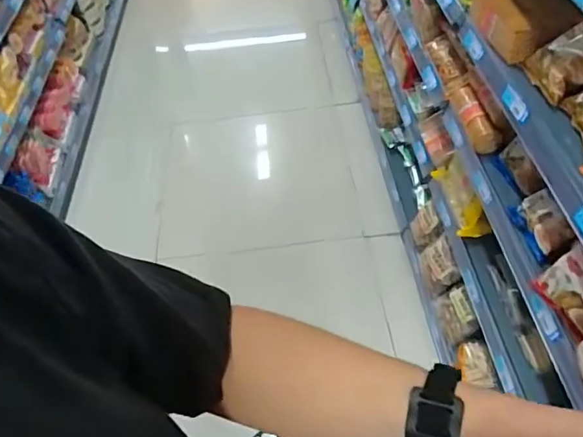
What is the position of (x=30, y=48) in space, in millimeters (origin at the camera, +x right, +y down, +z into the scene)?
(-1152, -752, 2130)

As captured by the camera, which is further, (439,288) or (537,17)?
(439,288)

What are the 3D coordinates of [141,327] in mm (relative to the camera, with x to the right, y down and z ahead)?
(-87, 63, 288)

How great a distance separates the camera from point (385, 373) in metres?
0.375

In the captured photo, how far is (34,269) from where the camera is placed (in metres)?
0.267

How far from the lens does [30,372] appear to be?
0.941 ft

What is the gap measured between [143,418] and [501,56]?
3.211 feet

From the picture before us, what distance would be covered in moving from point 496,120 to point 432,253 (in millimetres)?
571

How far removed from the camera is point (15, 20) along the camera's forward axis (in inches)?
82.18

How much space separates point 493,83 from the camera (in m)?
1.072

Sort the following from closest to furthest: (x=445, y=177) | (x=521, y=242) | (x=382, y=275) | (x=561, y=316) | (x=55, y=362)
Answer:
1. (x=55, y=362)
2. (x=561, y=316)
3. (x=521, y=242)
4. (x=445, y=177)
5. (x=382, y=275)

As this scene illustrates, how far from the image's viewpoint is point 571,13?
0.881 metres

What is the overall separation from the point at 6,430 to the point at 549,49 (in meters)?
0.993

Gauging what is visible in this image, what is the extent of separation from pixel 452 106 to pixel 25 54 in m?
1.849

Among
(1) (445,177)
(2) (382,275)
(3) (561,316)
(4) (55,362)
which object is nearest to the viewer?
(4) (55,362)

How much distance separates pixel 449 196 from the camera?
1.445 metres

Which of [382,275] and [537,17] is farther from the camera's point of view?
[382,275]

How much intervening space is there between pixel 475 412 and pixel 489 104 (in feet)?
3.051

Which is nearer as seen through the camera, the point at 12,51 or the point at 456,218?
the point at 456,218

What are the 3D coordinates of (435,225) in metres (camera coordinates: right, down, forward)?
(0.470, 0.020, 1.611)

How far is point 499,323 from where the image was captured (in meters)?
1.214

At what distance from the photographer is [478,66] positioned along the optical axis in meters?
1.093

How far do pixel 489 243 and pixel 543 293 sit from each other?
0.427 meters
